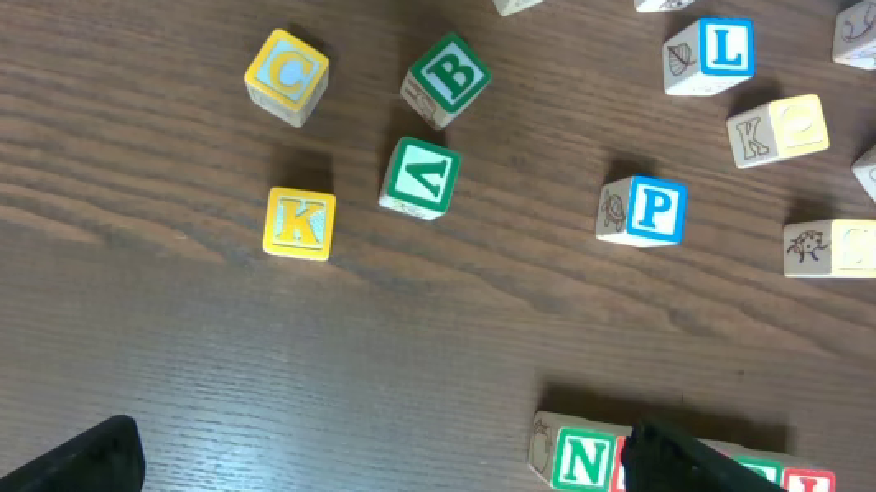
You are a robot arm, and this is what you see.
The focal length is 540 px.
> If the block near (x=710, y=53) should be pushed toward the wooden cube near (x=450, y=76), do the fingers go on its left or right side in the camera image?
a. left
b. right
b
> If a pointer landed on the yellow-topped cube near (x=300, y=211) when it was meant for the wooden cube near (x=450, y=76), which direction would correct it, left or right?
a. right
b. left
a
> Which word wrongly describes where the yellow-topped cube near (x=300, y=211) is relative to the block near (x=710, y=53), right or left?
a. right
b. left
a
